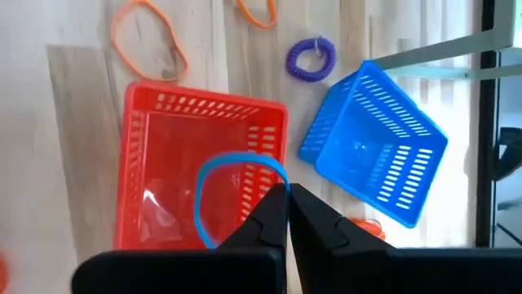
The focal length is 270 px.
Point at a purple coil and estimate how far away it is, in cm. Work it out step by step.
Location: (318, 44)
Endpoints: (307, 39), (314, 81)
Apparent size = √((314 - 307)² + (81 - 39)²) = 43 px
Actual size ≈ 4.2 cm
Distance = focal length · actual size / apparent size = 270 · 4.2 / 43 = 26.4 cm
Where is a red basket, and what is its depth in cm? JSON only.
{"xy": [188, 125], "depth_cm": 22.9}
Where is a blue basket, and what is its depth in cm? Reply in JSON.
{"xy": [373, 144], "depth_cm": 32.7}
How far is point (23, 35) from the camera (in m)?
0.180
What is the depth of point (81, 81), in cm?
19.6
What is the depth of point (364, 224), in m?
0.328
